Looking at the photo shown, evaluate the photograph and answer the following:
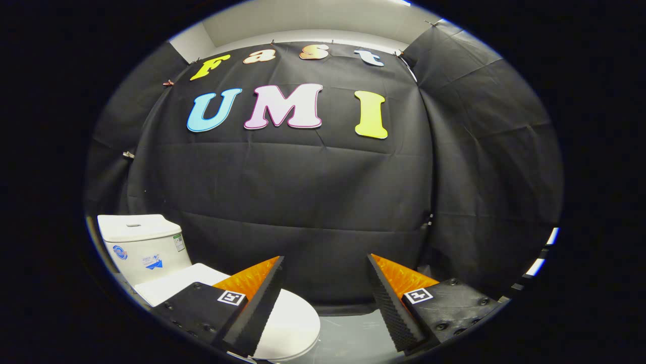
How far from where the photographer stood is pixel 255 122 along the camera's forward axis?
2.143 ft

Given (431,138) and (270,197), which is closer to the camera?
(270,197)

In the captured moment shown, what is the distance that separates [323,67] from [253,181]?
2.635 ft

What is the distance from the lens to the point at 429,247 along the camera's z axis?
672 mm

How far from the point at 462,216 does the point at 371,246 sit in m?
0.437

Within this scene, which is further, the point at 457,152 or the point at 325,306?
the point at 325,306

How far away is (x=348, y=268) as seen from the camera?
2.155 ft

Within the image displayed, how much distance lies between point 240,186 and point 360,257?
0.622m

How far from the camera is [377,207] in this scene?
68.5cm

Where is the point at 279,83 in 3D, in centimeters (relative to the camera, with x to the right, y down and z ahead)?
(-25.0, -63.2, 67.1)

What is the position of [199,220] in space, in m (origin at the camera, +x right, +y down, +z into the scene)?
(-0.593, 0.169, 0.584)

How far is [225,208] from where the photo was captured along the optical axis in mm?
611

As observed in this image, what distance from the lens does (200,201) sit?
594 millimetres

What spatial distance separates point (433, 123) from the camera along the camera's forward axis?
69.8cm

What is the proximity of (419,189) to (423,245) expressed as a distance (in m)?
0.340

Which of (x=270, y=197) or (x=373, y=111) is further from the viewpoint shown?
(x=373, y=111)

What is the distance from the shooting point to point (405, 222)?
69.5 centimetres
